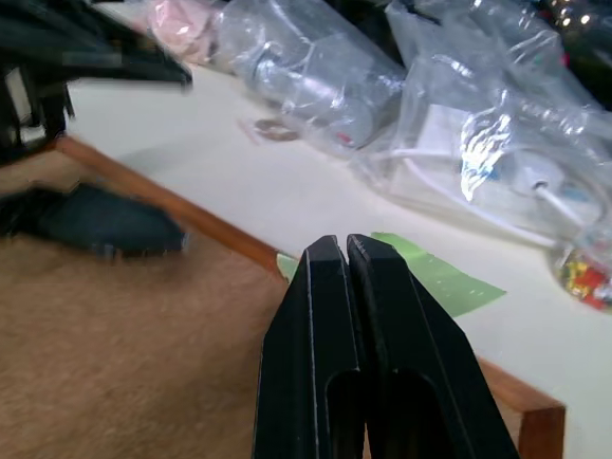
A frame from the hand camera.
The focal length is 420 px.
Distance of pixel (401, 87) from the lens, in metres?
Answer:
0.429
Distance of pixel (442, 349) from the lens, in metres?
Answer:
0.062
Distance of pixel (433, 4) from the lens, in metres?
Answer:
0.389
Distance of pixel (103, 403) from the lens, in metres?
Answer:
0.167
Distance of pixel (11, 305) from the lens, in metres?
Answer:
0.196
